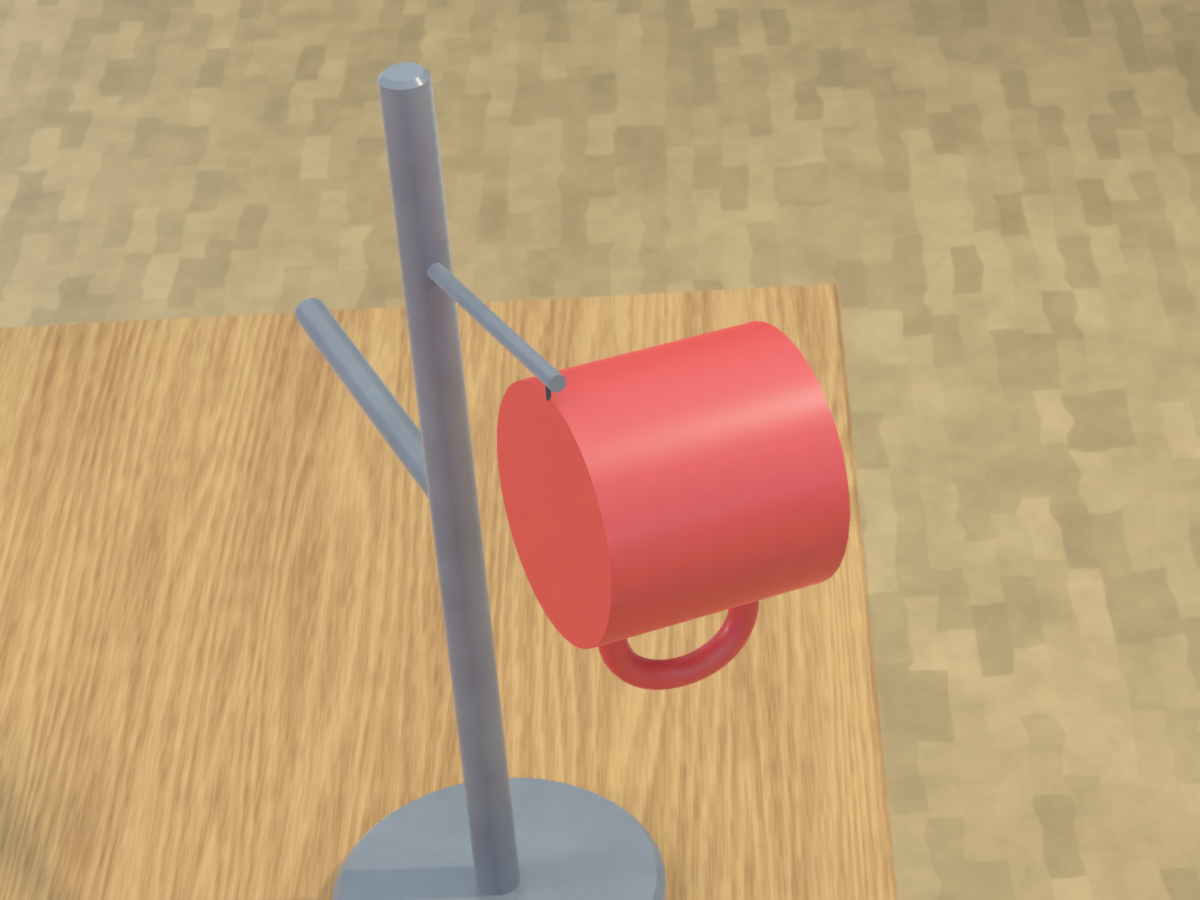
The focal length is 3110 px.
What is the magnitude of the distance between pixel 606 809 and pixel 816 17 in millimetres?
2333

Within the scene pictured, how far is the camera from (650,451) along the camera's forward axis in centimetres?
93.5

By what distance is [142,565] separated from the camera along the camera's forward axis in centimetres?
137.8

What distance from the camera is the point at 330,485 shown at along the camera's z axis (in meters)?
1.420

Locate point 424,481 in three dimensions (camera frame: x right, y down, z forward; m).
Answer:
(-0.061, 0.011, 1.078)

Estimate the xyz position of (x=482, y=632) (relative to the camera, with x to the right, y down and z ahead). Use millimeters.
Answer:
(-41, 64, 1095)

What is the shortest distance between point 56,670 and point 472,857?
0.237 m

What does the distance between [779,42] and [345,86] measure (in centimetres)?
47.5

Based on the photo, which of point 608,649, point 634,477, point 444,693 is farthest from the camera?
point 444,693

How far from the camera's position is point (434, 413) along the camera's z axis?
1041 mm

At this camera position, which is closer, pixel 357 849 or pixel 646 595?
pixel 646 595

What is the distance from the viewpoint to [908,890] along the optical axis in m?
2.253

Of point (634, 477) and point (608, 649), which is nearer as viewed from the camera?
point (634, 477)

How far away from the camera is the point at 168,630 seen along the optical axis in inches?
52.62

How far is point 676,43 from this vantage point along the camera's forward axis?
340.7 cm

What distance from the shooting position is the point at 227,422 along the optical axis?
4.823ft

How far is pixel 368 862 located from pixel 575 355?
1.257 ft

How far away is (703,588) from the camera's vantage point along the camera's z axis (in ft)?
3.125

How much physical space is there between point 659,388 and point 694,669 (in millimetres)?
115

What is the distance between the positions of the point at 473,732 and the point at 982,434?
166.4cm

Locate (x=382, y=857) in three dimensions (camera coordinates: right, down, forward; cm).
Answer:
(-8.3, 15.5, 118.3)

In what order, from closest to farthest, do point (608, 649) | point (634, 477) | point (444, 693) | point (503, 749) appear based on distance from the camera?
point (634, 477), point (608, 649), point (503, 749), point (444, 693)

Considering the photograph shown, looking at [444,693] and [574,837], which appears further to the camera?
[444,693]
